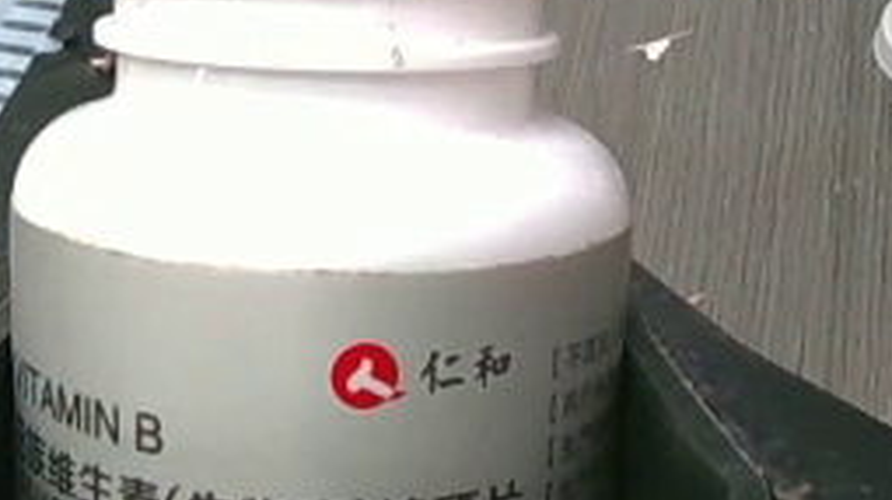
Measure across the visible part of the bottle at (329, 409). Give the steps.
Physical size ≈ 4.4 cm
Opposite edges: (19, 409), (610, 409)
Apparent size = 610 - 19 = 591 px
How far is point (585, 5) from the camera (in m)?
0.473
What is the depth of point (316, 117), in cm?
9.7
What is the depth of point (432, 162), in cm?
9.6
